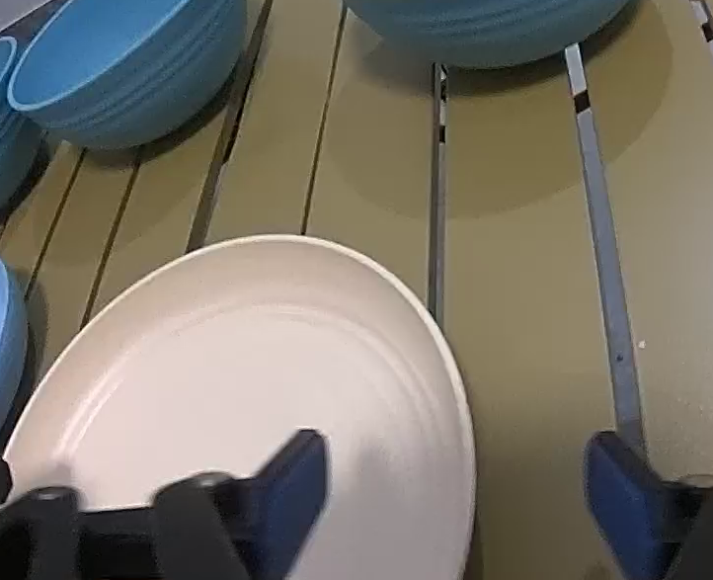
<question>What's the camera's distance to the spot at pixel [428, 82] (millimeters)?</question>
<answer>314 millimeters</answer>
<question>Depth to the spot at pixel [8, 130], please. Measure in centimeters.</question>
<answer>39.6 centimeters</answer>
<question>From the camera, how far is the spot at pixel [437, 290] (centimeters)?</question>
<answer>25.2 centimeters</answer>
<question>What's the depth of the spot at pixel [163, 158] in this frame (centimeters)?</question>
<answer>38.0 centimeters</answer>
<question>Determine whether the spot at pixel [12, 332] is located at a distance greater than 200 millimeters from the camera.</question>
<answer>yes</answer>
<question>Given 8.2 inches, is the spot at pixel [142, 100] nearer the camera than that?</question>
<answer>no</answer>
